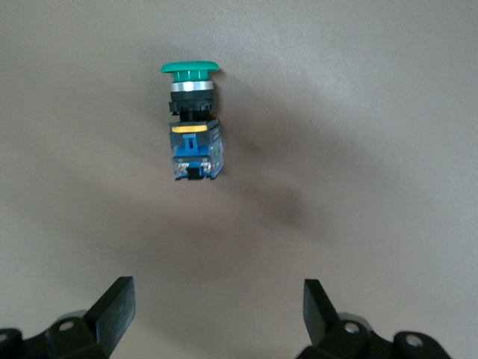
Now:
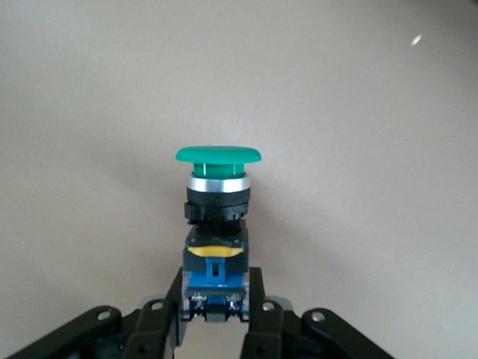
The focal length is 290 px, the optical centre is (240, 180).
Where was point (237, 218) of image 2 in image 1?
moved
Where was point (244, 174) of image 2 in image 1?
moved
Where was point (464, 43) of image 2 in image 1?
out of view
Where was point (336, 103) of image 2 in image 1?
out of view
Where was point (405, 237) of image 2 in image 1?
[462, 62]
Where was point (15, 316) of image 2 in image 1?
[23, 202]
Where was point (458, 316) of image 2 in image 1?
out of view
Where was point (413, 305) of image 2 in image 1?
[465, 153]
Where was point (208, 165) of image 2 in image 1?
moved
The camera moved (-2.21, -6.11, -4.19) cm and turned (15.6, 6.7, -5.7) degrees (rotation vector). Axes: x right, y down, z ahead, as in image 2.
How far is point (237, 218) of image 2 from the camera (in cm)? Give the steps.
Same point in image 1: it moved, so can't triangulate
Depth by eye ~ 13.0 cm
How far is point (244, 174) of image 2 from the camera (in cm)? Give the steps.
Same point in image 1: it moved, so can't triangulate
Depth by eye ~ 13.2 cm
